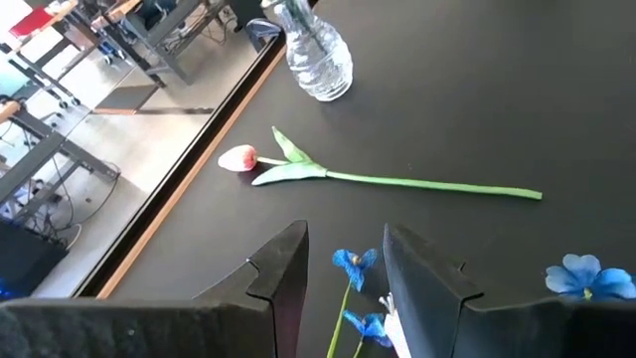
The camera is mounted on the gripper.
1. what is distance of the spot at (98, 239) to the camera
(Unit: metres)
2.39 m
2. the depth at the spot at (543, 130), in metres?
0.25 m
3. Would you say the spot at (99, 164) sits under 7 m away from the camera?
Yes
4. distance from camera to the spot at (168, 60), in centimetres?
342 cm
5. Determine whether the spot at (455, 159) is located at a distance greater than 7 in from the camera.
Yes
